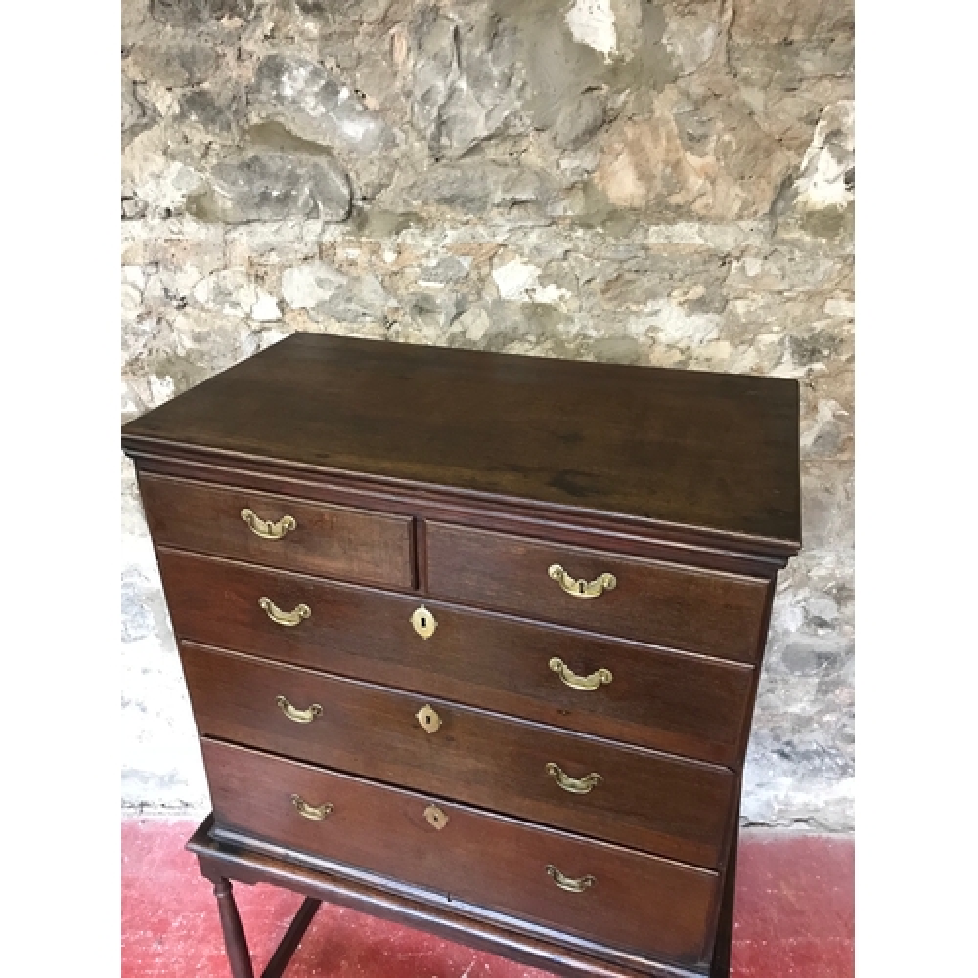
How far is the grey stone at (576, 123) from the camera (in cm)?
149.0
